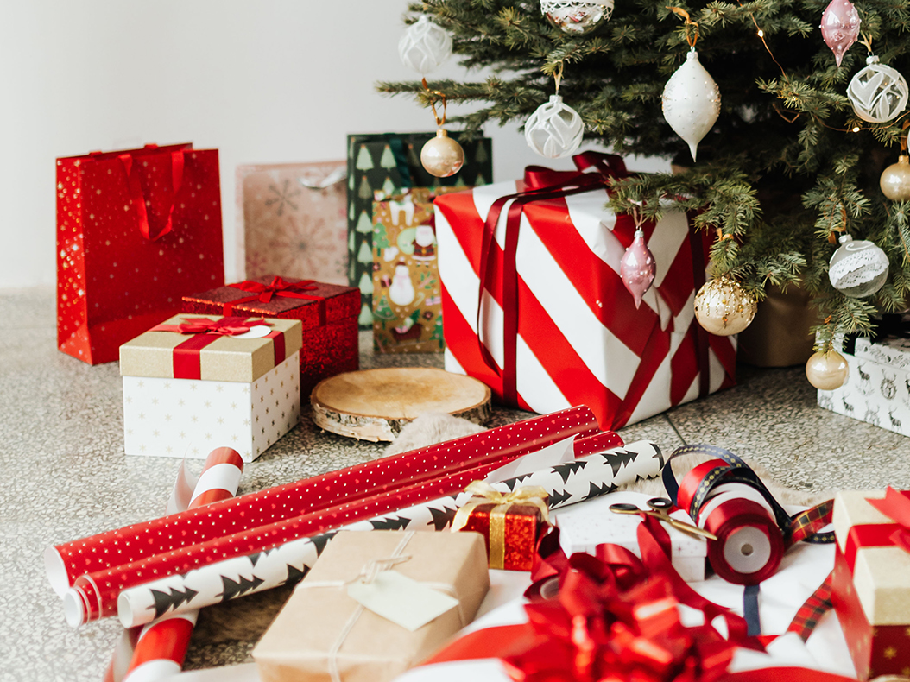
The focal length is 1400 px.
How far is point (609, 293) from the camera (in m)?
1.638
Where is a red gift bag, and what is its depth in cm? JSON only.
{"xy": [134, 242], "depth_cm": 197.8}
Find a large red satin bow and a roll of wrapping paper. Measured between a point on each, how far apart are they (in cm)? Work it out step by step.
Large red satin bow: at (619, 656), depth ≈ 92.2 cm
Roll of wrapping paper: at (329, 490), depth ≈ 131.9 cm
Gap across the image ≈ 25.0 cm
Depth gap = 131.9 - 92.2 = 39.7 cm
Total distance = √(gap across the image² + depth gap²) = √(25.0² + 39.7²) = 46.9 cm
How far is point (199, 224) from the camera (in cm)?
206.7
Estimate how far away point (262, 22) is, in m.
2.409
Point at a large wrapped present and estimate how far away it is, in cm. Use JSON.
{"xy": [574, 297], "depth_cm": 166.2}
